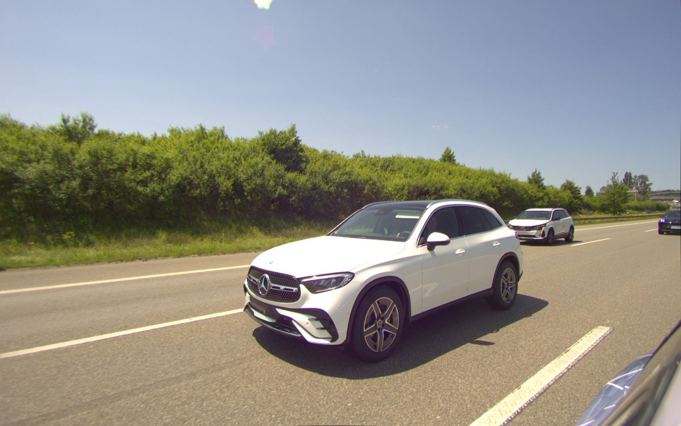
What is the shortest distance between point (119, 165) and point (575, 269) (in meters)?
19.6

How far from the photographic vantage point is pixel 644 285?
6960 mm

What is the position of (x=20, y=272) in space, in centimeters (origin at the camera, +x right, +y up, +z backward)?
(-747, -145, -834)

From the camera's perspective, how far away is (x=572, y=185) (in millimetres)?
67317

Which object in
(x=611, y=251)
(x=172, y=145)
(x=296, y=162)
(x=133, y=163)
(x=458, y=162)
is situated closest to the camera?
(x=611, y=251)

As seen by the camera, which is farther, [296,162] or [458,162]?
[458,162]

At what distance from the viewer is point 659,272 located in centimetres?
834

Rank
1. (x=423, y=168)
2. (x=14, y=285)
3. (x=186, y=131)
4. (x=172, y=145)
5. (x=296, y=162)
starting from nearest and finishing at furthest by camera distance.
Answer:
(x=14, y=285)
(x=172, y=145)
(x=186, y=131)
(x=296, y=162)
(x=423, y=168)

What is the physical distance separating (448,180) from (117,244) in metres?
32.5

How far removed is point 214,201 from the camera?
883 inches

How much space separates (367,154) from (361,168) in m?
6.96

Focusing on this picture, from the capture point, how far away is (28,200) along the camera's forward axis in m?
15.0

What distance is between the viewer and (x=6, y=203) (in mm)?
14207

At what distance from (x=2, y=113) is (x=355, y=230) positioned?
911 inches

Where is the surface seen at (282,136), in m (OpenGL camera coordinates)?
(-3.99, 5.17, -26.14)

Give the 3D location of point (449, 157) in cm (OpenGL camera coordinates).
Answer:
(1744, 760, -5422)

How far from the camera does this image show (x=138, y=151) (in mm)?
18970

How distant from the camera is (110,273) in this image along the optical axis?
8.24m

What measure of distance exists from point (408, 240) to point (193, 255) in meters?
9.89

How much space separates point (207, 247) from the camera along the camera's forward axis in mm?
13032

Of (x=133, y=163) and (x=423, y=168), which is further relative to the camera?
(x=423, y=168)

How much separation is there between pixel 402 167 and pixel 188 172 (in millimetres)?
25739

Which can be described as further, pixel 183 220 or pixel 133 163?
pixel 183 220
